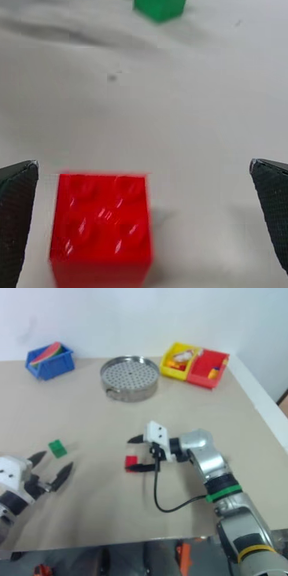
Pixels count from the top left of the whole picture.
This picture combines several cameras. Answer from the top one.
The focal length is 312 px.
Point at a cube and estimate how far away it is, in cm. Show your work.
Pixel: (101, 218)
Endpoints: (52, 233), (152, 233)
Size in the image = 152 - 52 = 100 px
True size ≈ 3.2 cm
Distance from the camera = focal length * true size / size in the image = 312 * 3.2 / 100 = 10.0 cm
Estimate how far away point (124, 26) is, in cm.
24.2
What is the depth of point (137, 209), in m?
0.104
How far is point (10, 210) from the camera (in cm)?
7.6
